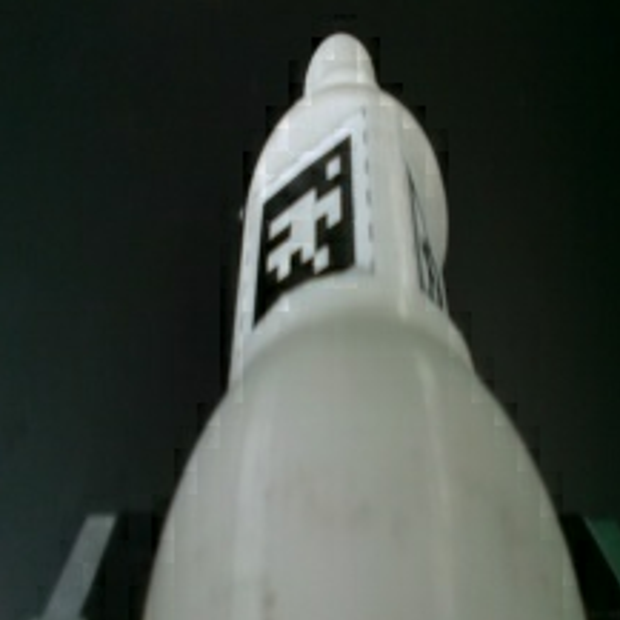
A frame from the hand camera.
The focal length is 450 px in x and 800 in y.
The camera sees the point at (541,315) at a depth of 19.3 cm.
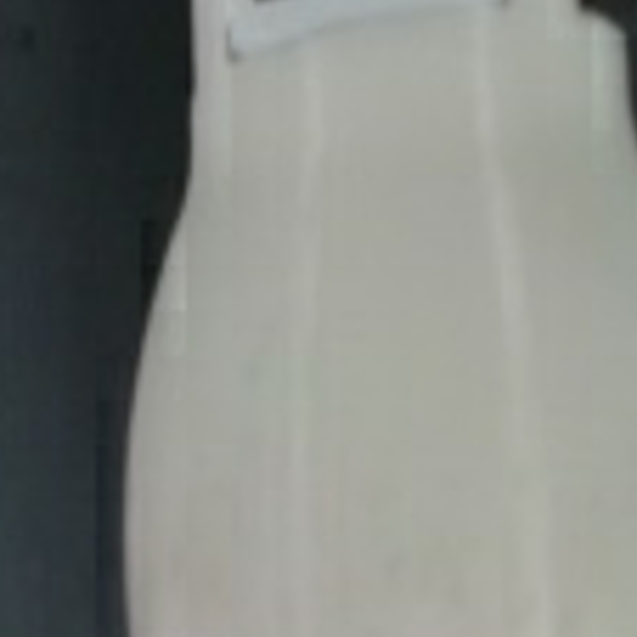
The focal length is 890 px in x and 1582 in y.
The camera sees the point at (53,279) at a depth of 12.1 cm.
